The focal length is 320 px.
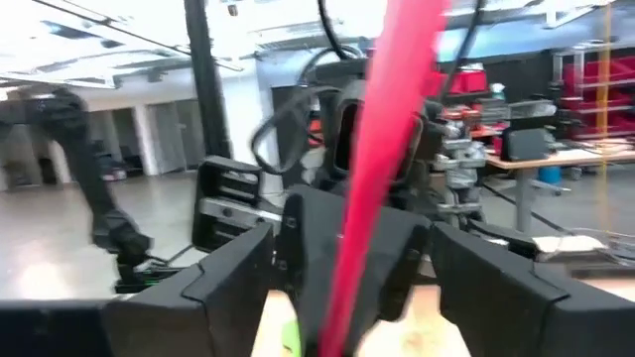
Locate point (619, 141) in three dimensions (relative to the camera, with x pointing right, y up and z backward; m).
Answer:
(2.009, 0.261, -2.114)

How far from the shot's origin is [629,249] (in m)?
0.566

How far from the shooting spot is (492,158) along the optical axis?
6.794ft

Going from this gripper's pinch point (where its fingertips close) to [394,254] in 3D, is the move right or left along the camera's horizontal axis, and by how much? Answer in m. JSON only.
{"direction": "right", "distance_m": 0.023}

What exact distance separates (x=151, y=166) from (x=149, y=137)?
458 mm

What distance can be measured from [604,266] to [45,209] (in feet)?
21.515

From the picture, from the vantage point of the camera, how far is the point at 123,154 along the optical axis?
5.010 meters

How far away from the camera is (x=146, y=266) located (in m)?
0.687

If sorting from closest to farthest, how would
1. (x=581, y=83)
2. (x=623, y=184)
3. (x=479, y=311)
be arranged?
(x=479, y=311) < (x=623, y=184) < (x=581, y=83)

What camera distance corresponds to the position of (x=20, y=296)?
247.1cm

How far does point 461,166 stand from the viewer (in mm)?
2010

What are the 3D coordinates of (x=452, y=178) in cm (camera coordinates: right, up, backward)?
(87.1, 1.5, -207.3)

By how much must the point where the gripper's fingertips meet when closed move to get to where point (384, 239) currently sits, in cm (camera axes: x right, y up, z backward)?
(1.9, -0.8, -3.5)

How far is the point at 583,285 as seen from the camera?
63 millimetres

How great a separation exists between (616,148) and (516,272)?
2624 mm

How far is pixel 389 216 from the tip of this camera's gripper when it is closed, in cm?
4.7

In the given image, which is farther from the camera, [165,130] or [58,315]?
[165,130]

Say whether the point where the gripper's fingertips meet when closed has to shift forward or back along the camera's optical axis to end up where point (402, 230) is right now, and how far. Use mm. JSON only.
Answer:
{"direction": "forward", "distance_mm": 38}

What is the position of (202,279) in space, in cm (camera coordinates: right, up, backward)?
(-2.4, -2.0, -6.6)

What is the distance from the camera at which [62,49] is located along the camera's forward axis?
13.688 ft

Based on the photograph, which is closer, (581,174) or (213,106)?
(213,106)

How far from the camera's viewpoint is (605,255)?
1.862 feet

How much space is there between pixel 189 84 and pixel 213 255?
5.507 metres

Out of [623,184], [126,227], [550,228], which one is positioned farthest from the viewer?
[623,184]

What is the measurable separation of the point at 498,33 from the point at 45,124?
511.4 cm

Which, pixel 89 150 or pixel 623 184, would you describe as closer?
pixel 89 150

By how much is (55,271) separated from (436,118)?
12.283 ft
